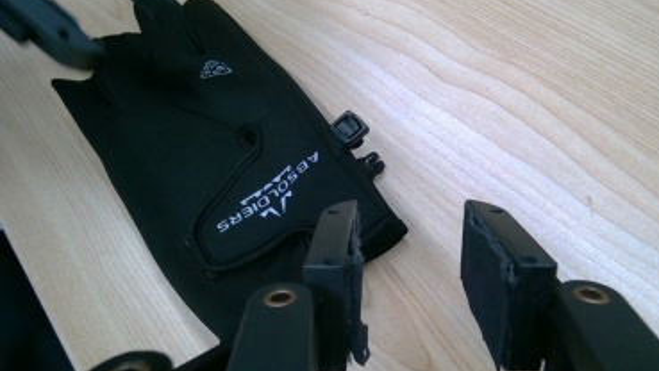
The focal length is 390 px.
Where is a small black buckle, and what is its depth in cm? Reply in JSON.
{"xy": [350, 129], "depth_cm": 16.7}
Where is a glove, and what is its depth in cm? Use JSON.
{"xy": [229, 163], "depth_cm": 17.0}
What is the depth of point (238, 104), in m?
0.180
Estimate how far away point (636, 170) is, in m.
0.177
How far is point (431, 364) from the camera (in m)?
0.158
